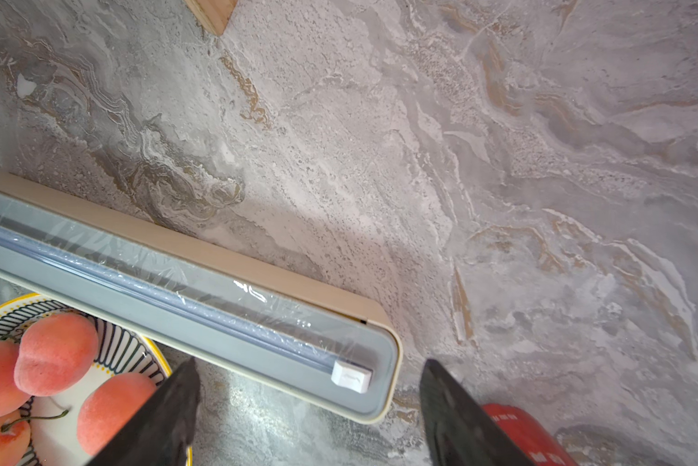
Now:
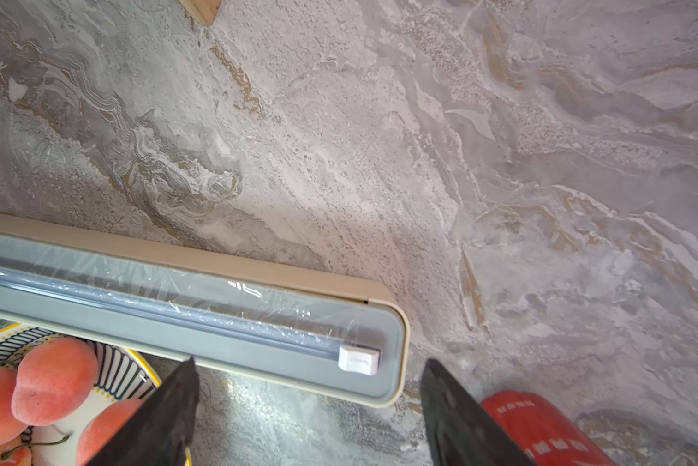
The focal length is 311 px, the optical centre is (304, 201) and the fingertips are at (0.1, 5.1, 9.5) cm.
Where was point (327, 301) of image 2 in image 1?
[327, 316]
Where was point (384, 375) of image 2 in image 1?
[373, 393]
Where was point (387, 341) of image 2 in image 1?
[380, 362]
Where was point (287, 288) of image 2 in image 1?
[290, 296]
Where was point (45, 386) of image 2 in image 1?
[48, 356]
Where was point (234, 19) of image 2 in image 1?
[244, 30]
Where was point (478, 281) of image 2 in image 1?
[468, 297]
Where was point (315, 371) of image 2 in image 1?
[309, 380]
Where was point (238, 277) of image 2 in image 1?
[244, 278]
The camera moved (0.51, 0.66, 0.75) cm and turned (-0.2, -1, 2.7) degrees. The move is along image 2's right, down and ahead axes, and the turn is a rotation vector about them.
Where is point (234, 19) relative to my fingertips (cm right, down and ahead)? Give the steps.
In image 1: (244, 30)
Lens distortion: small
With the camera's turn undone = (244, 30) rotated by (0.2, 1, -2.7) degrees = (242, 32)
Disparity in y = 32 − 19 = 13 px
Pixels from centre = 32 − 201 = -169 px
Depth = (focal length × move down − pixels from centre × move ahead) ÷ disparity = (311 × 0.66 − (-169) × 0.75) ÷ 13 = (205.26 − (-126.75)) ÷ 13 = 332.01 ÷ 13 = 25.5 cm
Right of the camera ≈ -5.8 cm
Down from the camera ≈ -13.9 cm
From the fingertips = (right, down, depth) − fingertips = (-5.8, -13.9, 25.5) − (0.1, 5.1, 9.5) = (-5.9, -19.0, 16.0) cm
Would the fingertips close on that exact spot? no
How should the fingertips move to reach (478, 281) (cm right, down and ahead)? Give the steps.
In image 1: (468, 297)
Lens distortion: small
With the camera's turn undone = (468, 297) rotated by (0.2, 1, -2.7) degrees = (479, 289)
Disparity in y = 289 − 281 = 8 px, too small to triangulate
Estimated depth ≈ 21.9 cm
Right of the camera ≈ 12.2 cm
Down from the camera ≈ 5.3 cm
From the fingertips = (right, down, depth) − fingertips = (12.2, 5.3, 21.9) − (0.1, 5.1, 9.5) = (12.1, 0.2, 12.4) cm
Would the fingertips close on that exact spot? no
